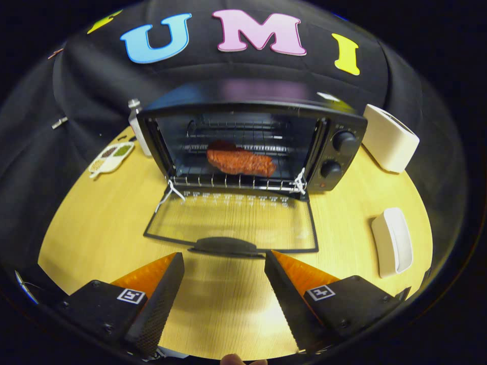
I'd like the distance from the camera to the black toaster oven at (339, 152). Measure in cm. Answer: Around 19 centimeters.
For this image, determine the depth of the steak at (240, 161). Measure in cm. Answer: Roughly 24 centimeters.
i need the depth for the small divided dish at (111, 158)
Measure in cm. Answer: That's 45 centimeters.
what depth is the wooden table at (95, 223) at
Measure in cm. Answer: 31 centimeters.
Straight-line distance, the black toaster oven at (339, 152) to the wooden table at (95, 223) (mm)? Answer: roughly 519 millimeters
